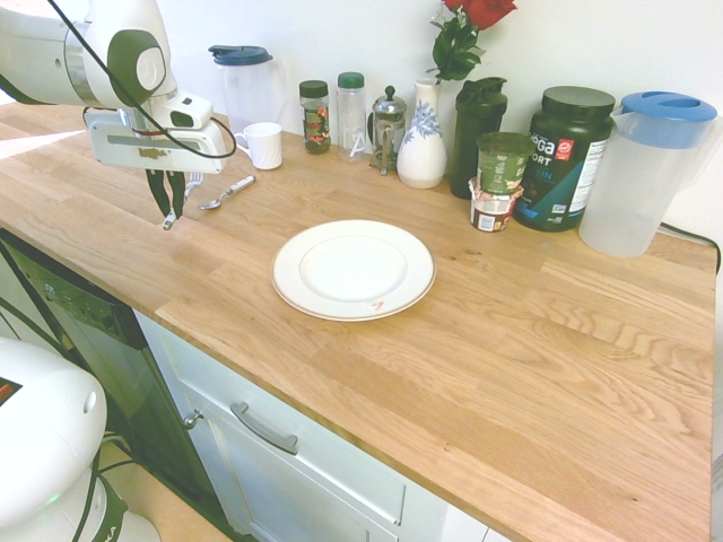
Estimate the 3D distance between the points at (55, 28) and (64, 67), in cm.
4.3
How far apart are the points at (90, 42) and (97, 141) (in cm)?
21.9
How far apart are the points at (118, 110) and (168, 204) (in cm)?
17.4
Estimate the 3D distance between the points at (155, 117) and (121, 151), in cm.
10.4
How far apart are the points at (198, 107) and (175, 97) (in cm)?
3.4
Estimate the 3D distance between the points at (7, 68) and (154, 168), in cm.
23.3
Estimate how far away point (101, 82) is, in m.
0.51
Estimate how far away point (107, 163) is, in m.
0.70
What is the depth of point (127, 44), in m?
0.51
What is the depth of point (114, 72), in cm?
50.6
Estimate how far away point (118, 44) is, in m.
0.50
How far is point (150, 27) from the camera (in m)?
0.57
